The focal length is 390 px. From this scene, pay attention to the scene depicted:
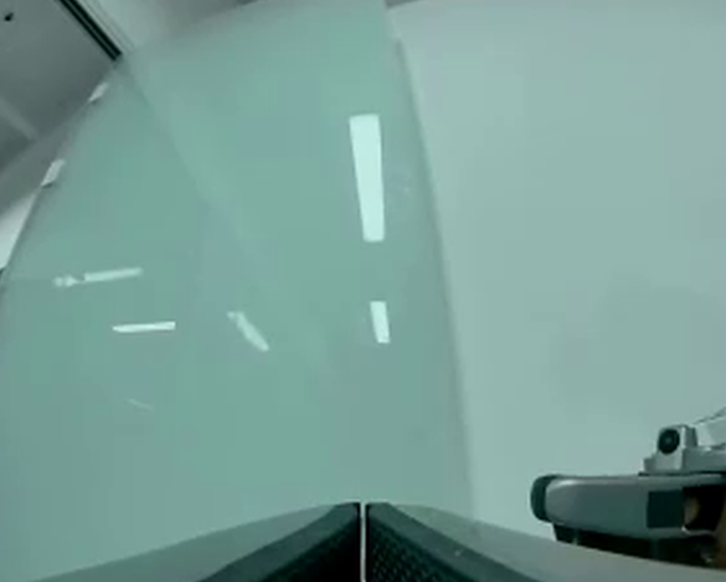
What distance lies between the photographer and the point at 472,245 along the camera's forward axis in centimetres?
64.3

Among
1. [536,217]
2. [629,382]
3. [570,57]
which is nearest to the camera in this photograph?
[629,382]

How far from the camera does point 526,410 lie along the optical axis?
503 mm

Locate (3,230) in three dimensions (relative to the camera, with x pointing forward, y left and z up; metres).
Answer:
(1.779, 2.088, 0.383)

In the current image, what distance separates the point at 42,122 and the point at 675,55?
12.377ft

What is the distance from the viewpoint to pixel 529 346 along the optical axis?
1.779ft

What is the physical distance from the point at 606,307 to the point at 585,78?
575mm

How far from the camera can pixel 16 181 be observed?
2094 millimetres

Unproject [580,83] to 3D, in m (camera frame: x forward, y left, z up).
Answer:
(0.755, -0.484, 0.469)

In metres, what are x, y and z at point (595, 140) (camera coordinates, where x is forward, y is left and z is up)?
(0.675, -0.454, 0.300)

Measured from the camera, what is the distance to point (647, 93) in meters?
0.699

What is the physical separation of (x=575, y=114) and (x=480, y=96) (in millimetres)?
209

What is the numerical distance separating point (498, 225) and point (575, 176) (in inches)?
7.31

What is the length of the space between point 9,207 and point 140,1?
1709 millimetres

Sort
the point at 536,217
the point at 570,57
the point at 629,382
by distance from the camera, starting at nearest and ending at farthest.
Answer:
1. the point at 629,382
2. the point at 536,217
3. the point at 570,57

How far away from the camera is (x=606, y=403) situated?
1.550 ft

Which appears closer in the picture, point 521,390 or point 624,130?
point 521,390

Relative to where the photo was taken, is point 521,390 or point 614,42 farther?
point 614,42

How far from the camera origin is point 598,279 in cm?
55.5

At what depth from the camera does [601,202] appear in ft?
2.012

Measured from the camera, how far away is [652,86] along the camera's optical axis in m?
0.705

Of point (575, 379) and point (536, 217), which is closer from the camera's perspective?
point (575, 379)

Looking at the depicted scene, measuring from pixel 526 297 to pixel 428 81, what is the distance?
0.605 meters
